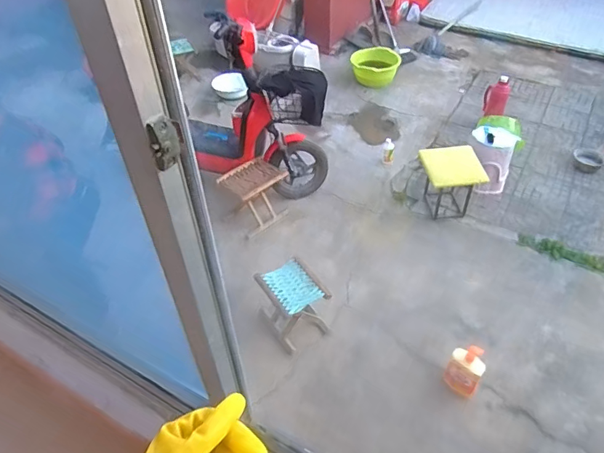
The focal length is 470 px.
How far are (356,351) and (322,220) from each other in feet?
2.531

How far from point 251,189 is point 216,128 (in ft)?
1.634

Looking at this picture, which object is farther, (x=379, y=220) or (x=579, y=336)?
(x=379, y=220)

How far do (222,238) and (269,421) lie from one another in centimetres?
91.3

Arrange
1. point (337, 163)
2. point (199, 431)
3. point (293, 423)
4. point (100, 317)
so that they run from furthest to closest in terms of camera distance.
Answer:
point (337, 163)
point (100, 317)
point (293, 423)
point (199, 431)

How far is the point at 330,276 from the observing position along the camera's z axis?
7.200 ft

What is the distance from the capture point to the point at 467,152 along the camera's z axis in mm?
2239

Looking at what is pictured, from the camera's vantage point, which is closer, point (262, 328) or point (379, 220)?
point (262, 328)

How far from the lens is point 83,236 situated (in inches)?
78.73

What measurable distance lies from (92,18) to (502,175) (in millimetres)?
2477

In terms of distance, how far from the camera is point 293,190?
247.9cm

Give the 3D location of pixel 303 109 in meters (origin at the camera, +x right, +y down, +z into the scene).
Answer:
(0.007, -0.536, 2.161)

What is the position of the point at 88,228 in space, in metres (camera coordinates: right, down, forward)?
(-0.881, 0.006, 1.985)

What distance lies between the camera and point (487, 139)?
2433 mm

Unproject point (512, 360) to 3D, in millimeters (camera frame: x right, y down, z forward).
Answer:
(871, 553, 1909)

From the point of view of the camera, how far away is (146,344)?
7.818 feet

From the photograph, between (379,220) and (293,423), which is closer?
(293,423)

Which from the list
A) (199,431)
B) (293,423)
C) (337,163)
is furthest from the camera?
(337,163)

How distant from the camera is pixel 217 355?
0.639m

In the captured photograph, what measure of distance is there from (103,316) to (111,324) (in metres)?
0.057

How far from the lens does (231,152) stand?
2.517m

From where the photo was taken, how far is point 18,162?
64.44 inches

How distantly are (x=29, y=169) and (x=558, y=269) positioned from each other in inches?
89.08
